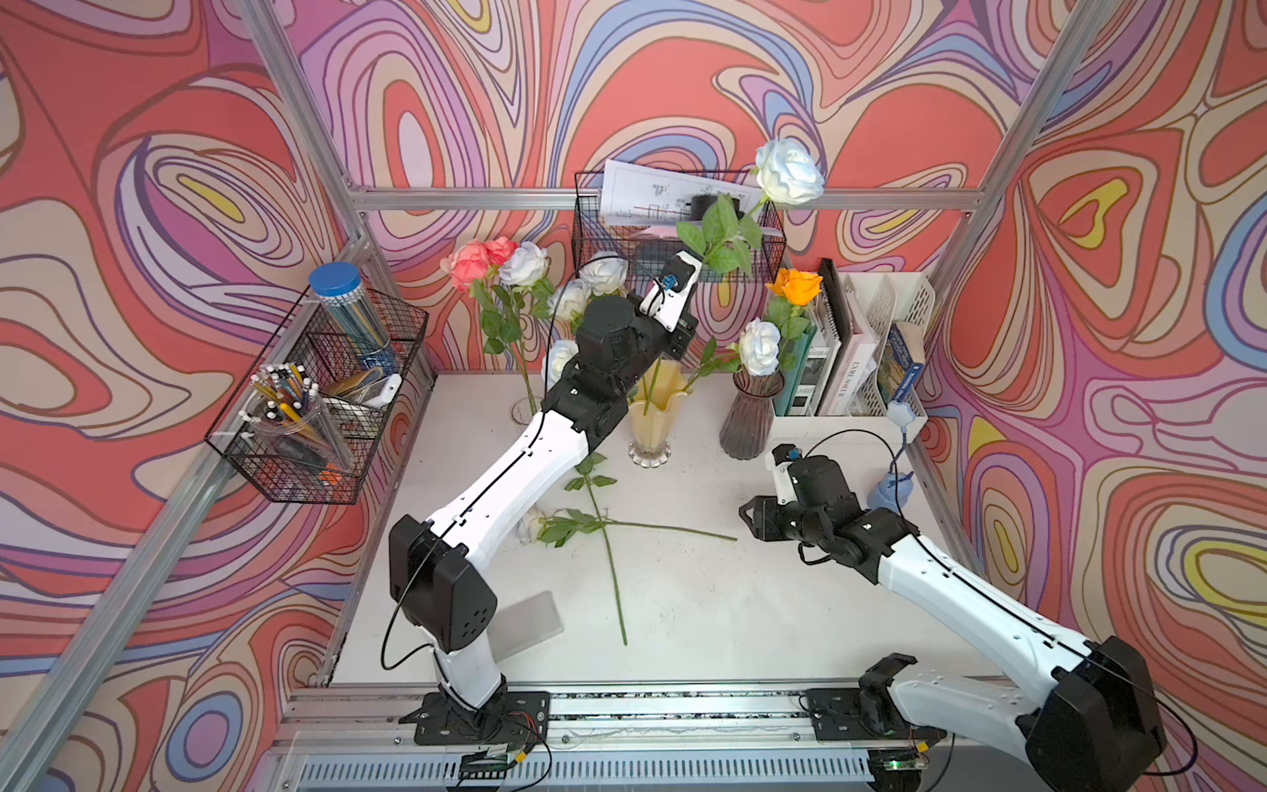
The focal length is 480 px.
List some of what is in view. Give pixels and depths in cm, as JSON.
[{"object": "black wire side basket", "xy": [305, 425], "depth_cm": 62.7}, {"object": "blue colourful book", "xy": [901, 367], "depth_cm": 101.7}, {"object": "green circuit board", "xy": [482, 764], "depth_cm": 73.4}, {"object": "white pink book", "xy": [862, 352], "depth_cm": 92.4}, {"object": "blue lid pencil jar", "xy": [338, 288], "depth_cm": 70.6}, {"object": "aluminium base rail", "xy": [598, 738], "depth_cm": 73.2}]
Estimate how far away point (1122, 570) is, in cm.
66.7
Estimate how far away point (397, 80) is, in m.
0.778
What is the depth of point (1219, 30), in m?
0.553
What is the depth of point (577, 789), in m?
0.696
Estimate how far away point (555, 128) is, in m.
0.843
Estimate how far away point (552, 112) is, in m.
0.825
